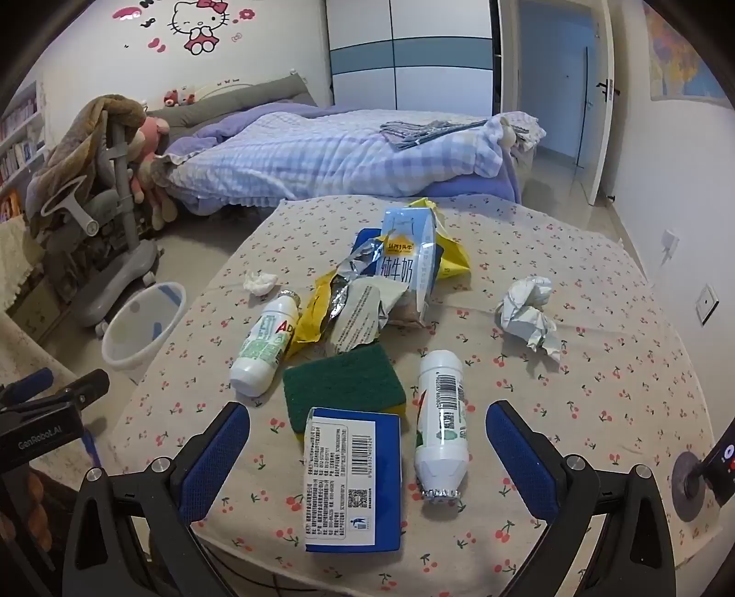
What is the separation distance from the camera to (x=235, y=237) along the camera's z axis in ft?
3.886

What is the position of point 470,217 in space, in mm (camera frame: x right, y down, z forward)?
(178, -186, 455)

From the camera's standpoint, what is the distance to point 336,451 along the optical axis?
15.4 centimetres

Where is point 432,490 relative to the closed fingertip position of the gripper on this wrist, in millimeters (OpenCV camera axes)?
(38, 67, 21)

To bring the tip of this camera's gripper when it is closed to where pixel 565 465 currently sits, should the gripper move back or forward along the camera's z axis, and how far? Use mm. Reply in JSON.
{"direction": "back", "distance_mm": 70}

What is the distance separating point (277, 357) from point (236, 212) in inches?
54.72

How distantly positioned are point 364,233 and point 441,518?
0.303 meters

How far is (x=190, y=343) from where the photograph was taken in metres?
0.295

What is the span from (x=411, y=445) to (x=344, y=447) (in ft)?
0.222

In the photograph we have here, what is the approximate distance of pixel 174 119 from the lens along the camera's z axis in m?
1.097

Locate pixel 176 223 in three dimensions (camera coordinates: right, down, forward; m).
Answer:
(-1.235, -0.633, 1.420)

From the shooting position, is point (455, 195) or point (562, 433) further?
point (455, 195)

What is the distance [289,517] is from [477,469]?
143 mm

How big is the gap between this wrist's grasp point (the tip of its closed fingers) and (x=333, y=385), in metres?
0.086

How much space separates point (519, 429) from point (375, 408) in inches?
4.95

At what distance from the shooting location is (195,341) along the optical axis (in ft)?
0.967

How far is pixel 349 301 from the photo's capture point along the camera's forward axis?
0.859 ft

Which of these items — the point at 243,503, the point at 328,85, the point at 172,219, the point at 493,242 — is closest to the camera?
the point at 243,503

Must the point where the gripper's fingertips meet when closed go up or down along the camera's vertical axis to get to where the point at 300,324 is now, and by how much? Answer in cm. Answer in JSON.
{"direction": "up", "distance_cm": 3.5}

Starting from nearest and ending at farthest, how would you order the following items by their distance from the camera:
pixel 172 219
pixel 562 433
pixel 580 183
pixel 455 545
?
pixel 455 545, pixel 562 433, pixel 172 219, pixel 580 183

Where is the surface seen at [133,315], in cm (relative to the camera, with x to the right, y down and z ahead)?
(-44.0, -1.5, 39.2)

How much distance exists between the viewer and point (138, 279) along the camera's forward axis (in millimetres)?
1019

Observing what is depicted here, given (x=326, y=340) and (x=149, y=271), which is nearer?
(x=326, y=340)

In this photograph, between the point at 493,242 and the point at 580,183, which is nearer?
the point at 493,242

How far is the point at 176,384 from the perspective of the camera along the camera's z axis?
0.814 feet

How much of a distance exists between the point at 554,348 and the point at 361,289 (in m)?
0.199

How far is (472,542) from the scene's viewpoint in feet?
0.465
